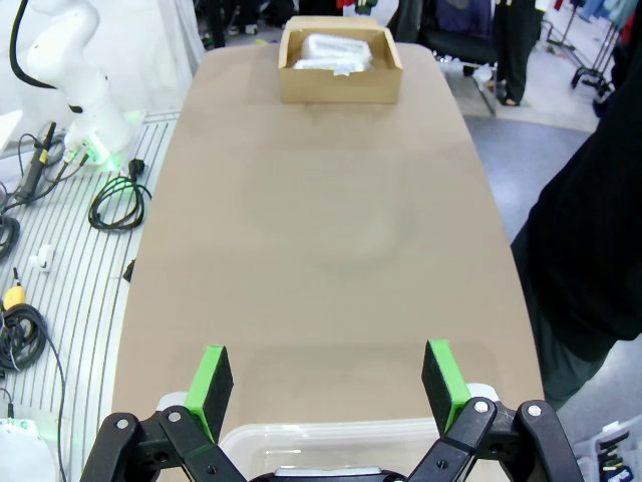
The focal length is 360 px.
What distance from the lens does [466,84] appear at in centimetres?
227.0

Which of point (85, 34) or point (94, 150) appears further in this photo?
point (94, 150)

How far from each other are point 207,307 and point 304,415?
0.20 meters

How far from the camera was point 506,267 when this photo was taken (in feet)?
1.71

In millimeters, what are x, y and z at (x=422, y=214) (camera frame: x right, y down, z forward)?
(163, -56, 570)

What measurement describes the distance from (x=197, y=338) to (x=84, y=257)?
0.42m

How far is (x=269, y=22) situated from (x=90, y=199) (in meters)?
2.60

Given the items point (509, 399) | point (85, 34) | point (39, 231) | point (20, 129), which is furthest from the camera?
point (20, 129)

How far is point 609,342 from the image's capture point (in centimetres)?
50.8

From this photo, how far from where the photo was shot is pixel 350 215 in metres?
0.57

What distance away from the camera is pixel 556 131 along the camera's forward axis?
6.853ft

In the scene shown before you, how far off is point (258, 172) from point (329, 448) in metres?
0.45

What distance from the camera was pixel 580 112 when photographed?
225.1 centimetres

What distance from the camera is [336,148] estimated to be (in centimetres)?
64.4

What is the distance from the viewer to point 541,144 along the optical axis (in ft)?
6.57

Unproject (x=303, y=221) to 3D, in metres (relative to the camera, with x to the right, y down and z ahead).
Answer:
(-0.028, -0.043, 0.564)

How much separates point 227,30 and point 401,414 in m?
2.99

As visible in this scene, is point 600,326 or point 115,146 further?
point 115,146

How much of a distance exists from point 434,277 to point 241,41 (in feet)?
8.78

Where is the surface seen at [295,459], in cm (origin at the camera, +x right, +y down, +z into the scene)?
(-3.1, 25.3, 39.1)

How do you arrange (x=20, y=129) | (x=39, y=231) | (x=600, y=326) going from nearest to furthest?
(x=600, y=326) < (x=39, y=231) < (x=20, y=129)

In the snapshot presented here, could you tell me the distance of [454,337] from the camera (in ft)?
1.53

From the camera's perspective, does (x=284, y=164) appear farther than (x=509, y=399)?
Yes
